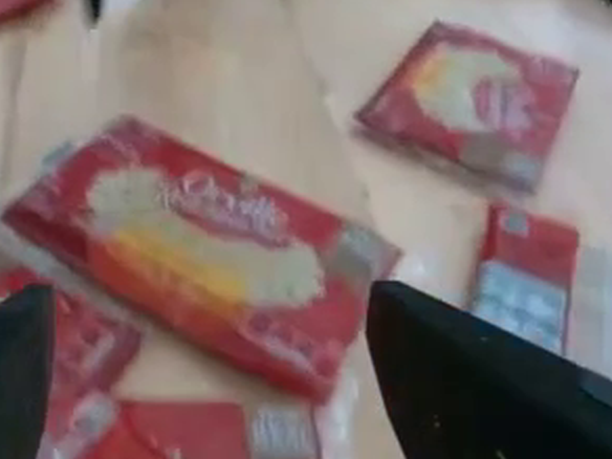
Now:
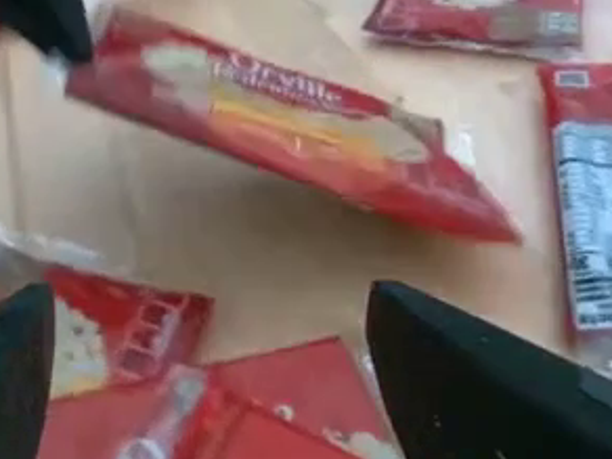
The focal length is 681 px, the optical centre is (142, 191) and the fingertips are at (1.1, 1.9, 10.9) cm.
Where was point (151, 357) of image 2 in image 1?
[79, 375]
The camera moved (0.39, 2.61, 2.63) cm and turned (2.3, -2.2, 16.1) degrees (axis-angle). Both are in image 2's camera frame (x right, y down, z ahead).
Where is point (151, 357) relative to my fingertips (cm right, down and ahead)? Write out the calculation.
Same point in image 1: (79, 375)
Lens distortion: small
Corrected for the turn = (79, 375) rotated by (-2.3, 2.2, -16.1) degrees = (162, 411)
Disparity in y = 411 - 357 = 54 px
Pixels from centre = 411 - 191 = 220 px
Depth = (focal length * move down - pixels from centre * move ahead) / disparity = (681 * 2.61 - 220 * 2.63) / 54 = (1777.41 - 578.6) / 54 = 1198.81 / 54 = 22.2 cm
Right of the camera = (x - centre x) * depth / focal length = (151 - 142) * 22.2 / 681 = 0.3 cm
Down from the camera = (y - centre y) * depth / focal length = (357 - 191) * 22.2 / 681 = 5.4 cm
Offset = (right, down, depth) - fingertips = (0.3, 5.4, 22.2) - (1.1, 1.9, 10.9) = (-0.8, 3.5, 11.3) cm
Is that point where the fingertips would close? no
